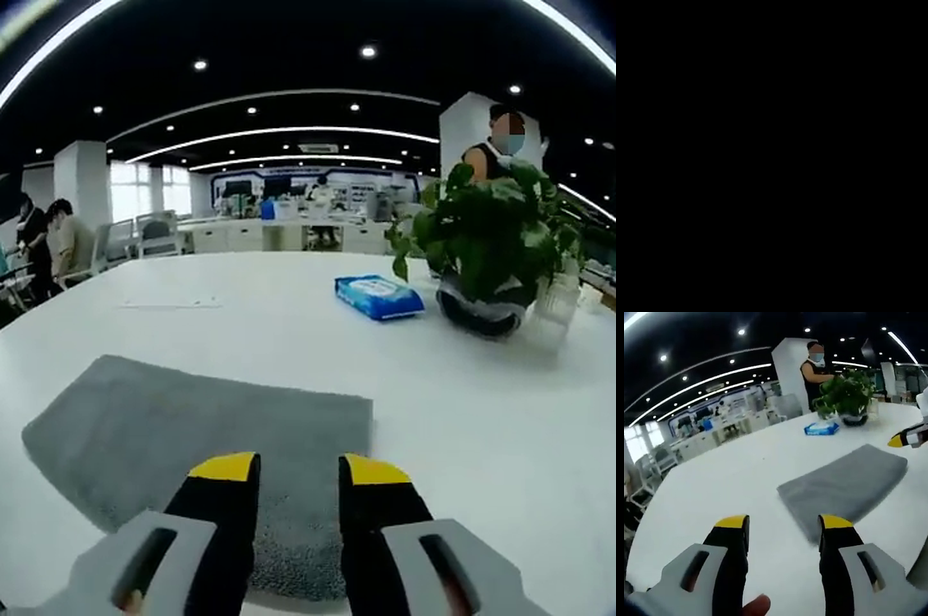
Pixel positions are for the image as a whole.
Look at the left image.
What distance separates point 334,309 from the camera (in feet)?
1.66

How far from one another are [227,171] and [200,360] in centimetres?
656.8

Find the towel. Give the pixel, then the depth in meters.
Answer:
(218, 450), 0.187 meters

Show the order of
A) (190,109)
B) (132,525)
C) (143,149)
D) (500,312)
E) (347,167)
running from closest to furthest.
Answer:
(132,525) → (500,312) → (190,109) → (143,149) → (347,167)

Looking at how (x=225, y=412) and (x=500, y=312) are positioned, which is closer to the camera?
(x=225, y=412)

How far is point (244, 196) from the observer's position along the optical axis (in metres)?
5.23

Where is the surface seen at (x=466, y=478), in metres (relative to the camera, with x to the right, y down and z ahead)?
(0.132, 0.134, 0.160)

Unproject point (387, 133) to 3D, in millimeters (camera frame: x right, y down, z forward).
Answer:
(1500, -3299, 4166)

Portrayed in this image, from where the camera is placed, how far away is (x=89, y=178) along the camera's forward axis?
8.740 ft

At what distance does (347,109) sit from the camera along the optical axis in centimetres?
363.6

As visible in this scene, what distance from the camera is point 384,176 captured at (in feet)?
18.36

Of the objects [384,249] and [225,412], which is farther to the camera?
[384,249]

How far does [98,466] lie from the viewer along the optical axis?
5.65 inches

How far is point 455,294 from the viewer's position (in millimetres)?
391

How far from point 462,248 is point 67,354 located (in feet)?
2.19

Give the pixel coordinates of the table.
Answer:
(539, 424)

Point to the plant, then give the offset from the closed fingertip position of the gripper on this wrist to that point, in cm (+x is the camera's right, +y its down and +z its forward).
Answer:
(494, 244), offset (26.6, -16.2, 19.6)

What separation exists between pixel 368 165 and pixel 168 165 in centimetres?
457.3

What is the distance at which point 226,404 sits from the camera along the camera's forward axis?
0.779 feet

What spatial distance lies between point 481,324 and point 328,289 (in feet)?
1.11
